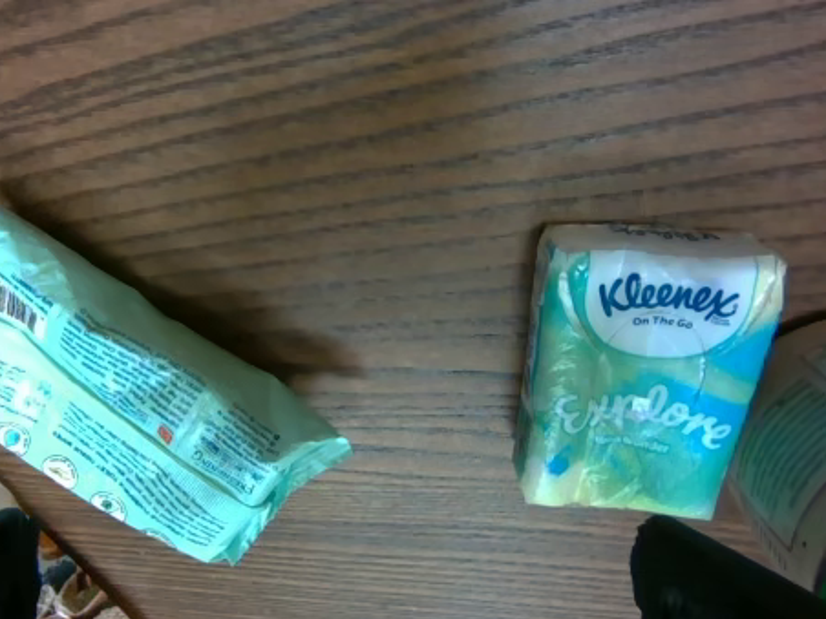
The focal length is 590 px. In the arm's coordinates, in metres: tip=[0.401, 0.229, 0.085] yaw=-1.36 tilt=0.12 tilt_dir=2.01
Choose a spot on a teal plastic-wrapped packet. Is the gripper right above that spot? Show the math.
Teal plastic-wrapped packet: at (117, 393)
Going straight down, the gripper lands at: (386, 312)
Gap right in the image ~ -0.073 m
Gap up in the image ~ -0.018 m
Image right, in the arm's axes = (cos(yaw), sin(yaw)) = (cos(-1.36), sin(-1.36)) = (0.209, -0.978)
Image up, in the arm's axes = (-sin(yaw), cos(yaw)) = (0.978, 0.209)
Move = gap right * image right + gap up * image up = -0.073 * (0.209, -0.978) + (-0.018) * (0.978, 0.209) = (-0.033, 0.068) m
Target = tip + move = (0.401, 0.229) + (-0.033, 0.068) = (0.368, 0.297) m
Length of the move = sqrt((-0.033)**2 + 0.068**2) = 0.076 m
Lined up (within 0.02 m)? 0.076 >= 0.02, so no
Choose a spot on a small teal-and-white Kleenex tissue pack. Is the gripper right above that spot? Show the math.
Small teal-and-white Kleenex tissue pack: at (649, 377)
Going straight down, the gripper lands at: (386, 312)
Gap right in the image ~ 0.065 m
Gap up in the image ~ 0.001 m
Image right, in the arm's axes = (cos(yaw), sin(yaw)) = (cos(-1.36), sin(-1.36)) = (0.209, -0.978)
Image up, in the arm's axes = (-sin(yaw), cos(yaw)) = (0.978, 0.209)
Move = gap right * image right + gap up * image up = 0.065 * (0.209, -0.978) + 0.001 * (0.978, 0.209) = (0.015, -0.063) m
Target = tip + move = (0.401, 0.229) + (0.015, -0.063) = (0.416, 0.166) m
Length of the move = sqrt(0.015**2 + (-0.063)**2) = 0.065 m
Lined up (within 0.02 m)? 0.065 >= 0.02, so no
